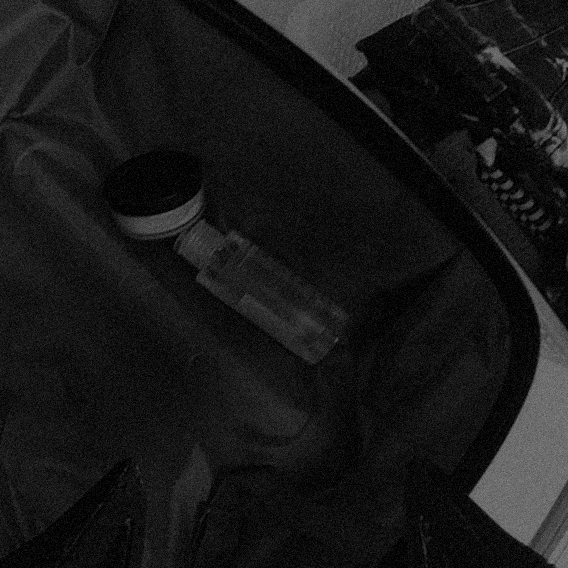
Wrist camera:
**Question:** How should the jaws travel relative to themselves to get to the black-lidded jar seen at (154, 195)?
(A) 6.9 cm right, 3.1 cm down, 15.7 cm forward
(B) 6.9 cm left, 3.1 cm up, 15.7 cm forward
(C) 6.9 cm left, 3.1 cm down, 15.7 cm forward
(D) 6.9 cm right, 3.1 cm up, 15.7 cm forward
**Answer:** (B)

